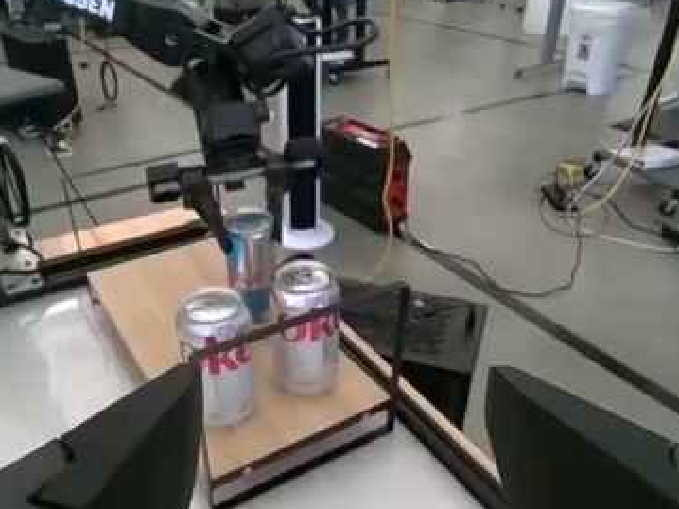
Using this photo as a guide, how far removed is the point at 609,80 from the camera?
464.4 centimetres

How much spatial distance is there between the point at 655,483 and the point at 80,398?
2.233 feet

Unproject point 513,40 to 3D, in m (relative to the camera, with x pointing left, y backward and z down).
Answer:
(-1.569, -5.781, -1.938)

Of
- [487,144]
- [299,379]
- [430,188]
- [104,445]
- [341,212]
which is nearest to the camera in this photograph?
[104,445]

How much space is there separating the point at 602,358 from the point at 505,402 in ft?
7.062

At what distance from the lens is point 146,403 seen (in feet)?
0.270

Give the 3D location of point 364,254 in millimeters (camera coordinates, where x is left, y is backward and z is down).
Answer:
(-99, -2614, 4)

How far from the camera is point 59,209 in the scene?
2784mm

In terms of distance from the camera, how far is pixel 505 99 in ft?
15.222

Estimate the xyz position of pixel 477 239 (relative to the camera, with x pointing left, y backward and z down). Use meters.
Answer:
(-0.611, -2.794, -0.063)

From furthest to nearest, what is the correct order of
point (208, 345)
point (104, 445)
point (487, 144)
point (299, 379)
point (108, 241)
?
1. point (487, 144)
2. point (108, 241)
3. point (299, 379)
4. point (208, 345)
5. point (104, 445)

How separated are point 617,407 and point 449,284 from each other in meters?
0.802

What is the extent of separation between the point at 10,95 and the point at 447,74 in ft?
14.819

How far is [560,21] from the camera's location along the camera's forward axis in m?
5.115

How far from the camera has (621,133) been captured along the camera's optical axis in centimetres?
409.2

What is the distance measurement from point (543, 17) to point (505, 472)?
19.319 feet

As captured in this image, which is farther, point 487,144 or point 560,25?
point 560,25

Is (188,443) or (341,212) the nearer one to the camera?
(188,443)

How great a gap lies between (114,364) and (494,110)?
4256 mm

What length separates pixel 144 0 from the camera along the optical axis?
1.974 feet

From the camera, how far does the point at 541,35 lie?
545.5 cm

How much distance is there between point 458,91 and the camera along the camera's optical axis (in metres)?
4.759

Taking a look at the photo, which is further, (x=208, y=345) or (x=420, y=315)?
(x=420, y=315)
